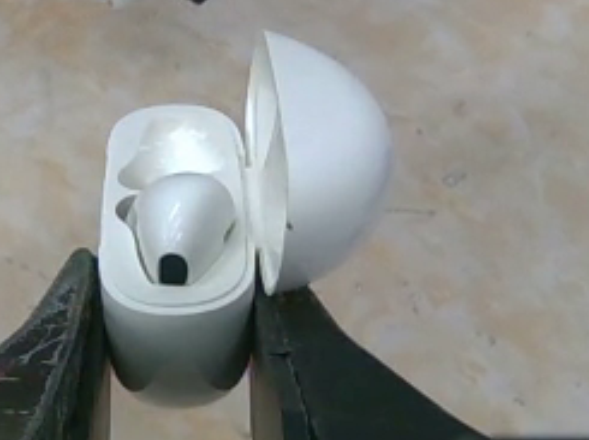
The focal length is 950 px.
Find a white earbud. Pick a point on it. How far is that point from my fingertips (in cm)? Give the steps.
Where the fingertips would meet: at (197, 273), depth ≈ 14.9 cm
White earbud: at (181, 215), depth ≈ 12.0 cm
Ahead = object depth - fingertip depth = 12.0 - 14.9 = -2.9 cm
Right of the fingertips ≈ -0.1 cm
Down from the fingertips ≈ -1.1 cm
Total distance = √(ahead² + right² + down²) = √((-2.9)² + (-0.1)² + (-1.1)²) = 3.1 cm
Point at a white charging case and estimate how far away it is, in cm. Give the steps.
Pixel: (304, 171)
Edges: (106, 333), (340, 68)
Size in pixels = √((340 - 106)² + (333 - 68)²) = 354 px
Real size ≈ 4.7 cm
Distance from the camera = focal length × real size / size in pixels = 950 × 4.7 / 354 = 12.6 cm
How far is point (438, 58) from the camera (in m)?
0.398
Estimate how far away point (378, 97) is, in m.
0.380
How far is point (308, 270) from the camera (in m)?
0.121
